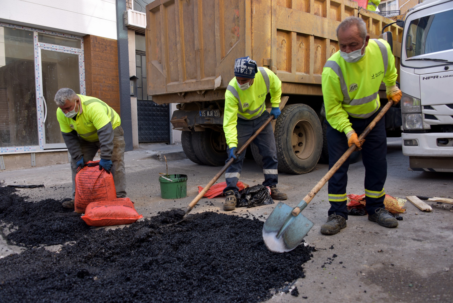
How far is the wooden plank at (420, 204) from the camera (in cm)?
331.8
